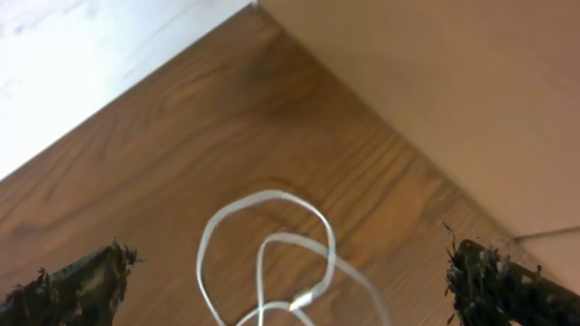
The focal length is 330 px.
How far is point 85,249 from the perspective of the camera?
344 millimetres

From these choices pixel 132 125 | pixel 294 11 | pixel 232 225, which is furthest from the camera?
pixel 132 125

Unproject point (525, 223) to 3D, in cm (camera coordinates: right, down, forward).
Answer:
(20.5, 5.3, 29.3)

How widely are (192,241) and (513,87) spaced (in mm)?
302

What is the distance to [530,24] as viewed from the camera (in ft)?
0.566

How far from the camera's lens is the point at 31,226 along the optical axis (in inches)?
14.00

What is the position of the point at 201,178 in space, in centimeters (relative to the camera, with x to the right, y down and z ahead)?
(-9.8, 1.7, 36.2)

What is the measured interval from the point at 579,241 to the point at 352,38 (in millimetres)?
245

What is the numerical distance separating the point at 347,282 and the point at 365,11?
242 millimetres

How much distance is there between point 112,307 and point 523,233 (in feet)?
1.118

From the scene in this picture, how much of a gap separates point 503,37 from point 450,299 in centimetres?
23.0

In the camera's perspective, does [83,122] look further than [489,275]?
Yes

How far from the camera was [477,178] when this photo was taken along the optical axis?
0.306 metres

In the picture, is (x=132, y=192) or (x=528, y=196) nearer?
(x=528, y=196)

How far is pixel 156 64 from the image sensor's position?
0.411 metres

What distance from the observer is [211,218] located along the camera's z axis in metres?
0.347

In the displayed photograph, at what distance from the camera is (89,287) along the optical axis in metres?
0.078

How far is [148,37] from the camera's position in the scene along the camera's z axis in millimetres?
376

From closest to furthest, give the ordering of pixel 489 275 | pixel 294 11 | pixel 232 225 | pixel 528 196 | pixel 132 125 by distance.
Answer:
1. pixel 489 275
2. pixel 528 196
3. pixel 232 225
4. pixel 294 11
5. pixel 132 125

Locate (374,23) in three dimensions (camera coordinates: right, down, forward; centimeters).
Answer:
(6.9, -11.3, 27.0)

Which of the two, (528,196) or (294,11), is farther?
(294,11)

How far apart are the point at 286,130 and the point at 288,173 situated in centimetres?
5.1

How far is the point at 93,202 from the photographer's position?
361 mm
